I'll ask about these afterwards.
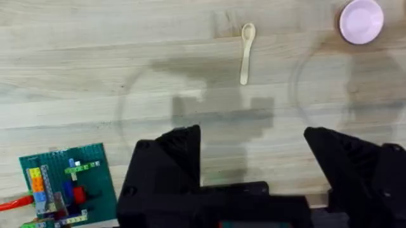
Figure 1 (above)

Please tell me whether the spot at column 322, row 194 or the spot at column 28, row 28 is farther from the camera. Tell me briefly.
I'd go with the spot at column 322, row 194.
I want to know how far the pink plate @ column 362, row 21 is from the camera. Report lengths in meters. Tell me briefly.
Its depth is about 0.421 m.
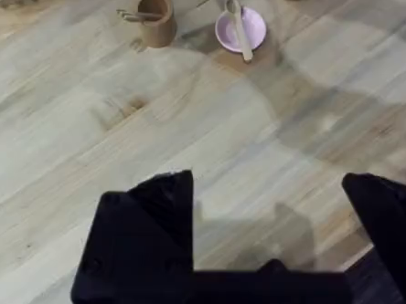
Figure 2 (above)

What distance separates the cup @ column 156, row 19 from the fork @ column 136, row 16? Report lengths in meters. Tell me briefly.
Straight line: 0.044 m.
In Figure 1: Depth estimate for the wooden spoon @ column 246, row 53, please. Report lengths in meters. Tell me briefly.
About 0.428 m.
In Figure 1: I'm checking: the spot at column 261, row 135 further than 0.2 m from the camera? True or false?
True.
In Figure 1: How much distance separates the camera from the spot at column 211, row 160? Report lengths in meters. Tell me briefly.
0.460 m.
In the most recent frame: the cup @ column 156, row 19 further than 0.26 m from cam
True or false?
True.
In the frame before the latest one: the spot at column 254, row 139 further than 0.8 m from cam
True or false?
False.
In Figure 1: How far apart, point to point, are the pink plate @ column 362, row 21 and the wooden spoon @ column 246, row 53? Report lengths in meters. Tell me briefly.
My estimate is 0.217 m.
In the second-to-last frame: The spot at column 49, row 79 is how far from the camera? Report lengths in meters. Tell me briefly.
Maybe 0.425 m.
